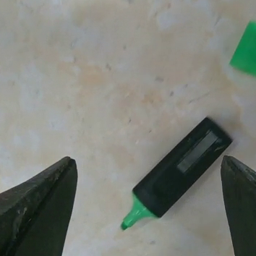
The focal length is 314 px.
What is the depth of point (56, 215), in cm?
11.4
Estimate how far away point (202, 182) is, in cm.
21.9
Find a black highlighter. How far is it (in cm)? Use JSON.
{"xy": [182, 175], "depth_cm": 20.7}
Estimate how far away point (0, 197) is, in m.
0.094
